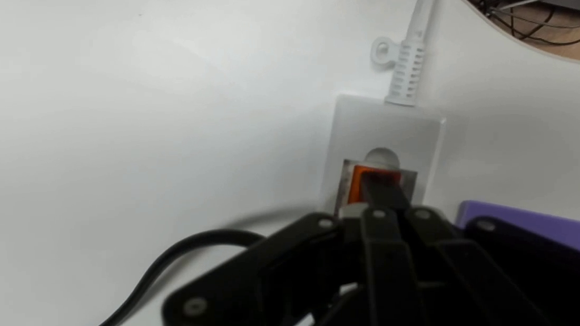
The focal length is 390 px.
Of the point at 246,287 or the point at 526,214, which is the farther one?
the point at 526,214

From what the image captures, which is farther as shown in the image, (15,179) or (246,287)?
(15,179)

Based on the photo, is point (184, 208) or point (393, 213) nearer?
point (393, 213)

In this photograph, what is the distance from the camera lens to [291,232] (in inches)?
4.56

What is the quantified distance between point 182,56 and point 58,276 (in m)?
0.164

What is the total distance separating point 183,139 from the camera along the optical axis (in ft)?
0.733

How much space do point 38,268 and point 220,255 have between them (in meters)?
0.119

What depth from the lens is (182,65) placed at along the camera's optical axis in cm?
21.3

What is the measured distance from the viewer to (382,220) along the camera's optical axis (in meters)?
0.123

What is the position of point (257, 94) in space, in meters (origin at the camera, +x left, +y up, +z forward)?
(0.017, 0.037, 0.211)

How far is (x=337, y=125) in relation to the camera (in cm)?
17.6

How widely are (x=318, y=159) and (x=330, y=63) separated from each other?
5.2 centimetres

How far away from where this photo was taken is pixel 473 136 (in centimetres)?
20.3

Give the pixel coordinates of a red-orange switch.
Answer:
[357,185]

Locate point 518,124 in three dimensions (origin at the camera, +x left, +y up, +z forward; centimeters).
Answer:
(-12.1, 2.0, 19.8)

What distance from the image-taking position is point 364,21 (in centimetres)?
19.5

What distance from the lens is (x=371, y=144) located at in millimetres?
176

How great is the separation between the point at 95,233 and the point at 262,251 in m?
0.179
